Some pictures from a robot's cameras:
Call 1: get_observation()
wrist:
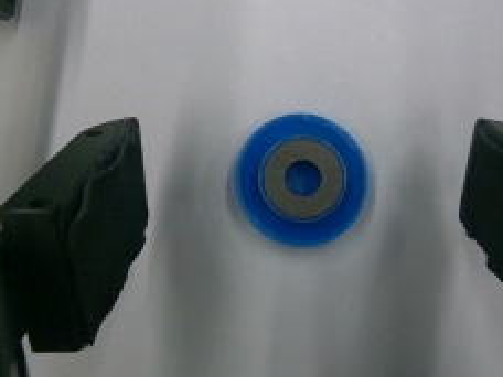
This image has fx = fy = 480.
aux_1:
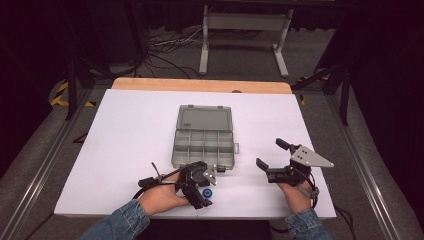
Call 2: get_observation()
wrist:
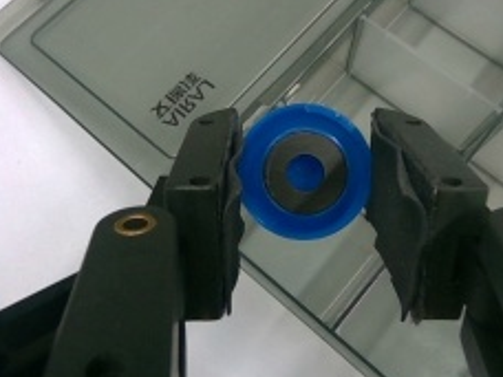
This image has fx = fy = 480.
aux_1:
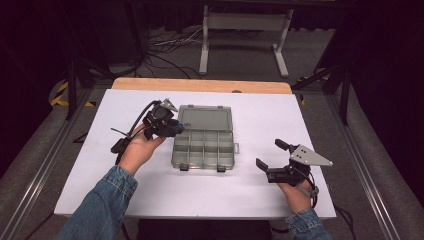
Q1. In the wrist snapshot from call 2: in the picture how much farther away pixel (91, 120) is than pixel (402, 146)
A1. 11.9 cm

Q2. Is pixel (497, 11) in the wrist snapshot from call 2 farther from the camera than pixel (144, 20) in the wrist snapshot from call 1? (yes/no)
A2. yes

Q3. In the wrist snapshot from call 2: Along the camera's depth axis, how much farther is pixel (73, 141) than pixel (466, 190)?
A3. 14.2 cm

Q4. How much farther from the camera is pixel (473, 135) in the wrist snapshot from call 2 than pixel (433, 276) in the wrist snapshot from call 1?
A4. 7.1 cm

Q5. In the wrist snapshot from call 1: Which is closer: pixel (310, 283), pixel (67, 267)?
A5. pixel (67, 267)

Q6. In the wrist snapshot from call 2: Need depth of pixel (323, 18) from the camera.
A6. 21.9 cm

